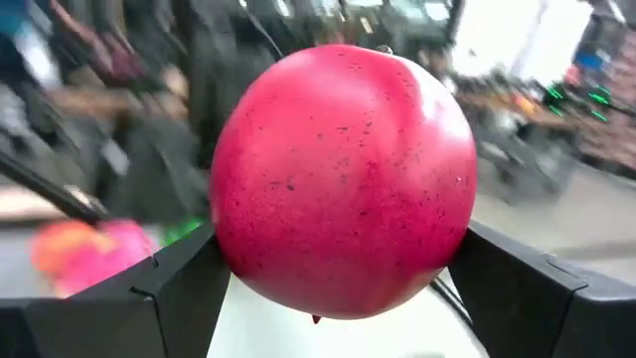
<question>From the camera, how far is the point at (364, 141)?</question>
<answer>0.071 meters</answer>
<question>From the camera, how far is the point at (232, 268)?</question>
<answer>0.087 meters</answer>
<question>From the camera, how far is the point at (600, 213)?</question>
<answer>2.982 meters</answer>
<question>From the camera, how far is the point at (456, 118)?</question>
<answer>0.080 meters</answer>
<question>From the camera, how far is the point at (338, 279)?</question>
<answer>0.077 meters</answer>
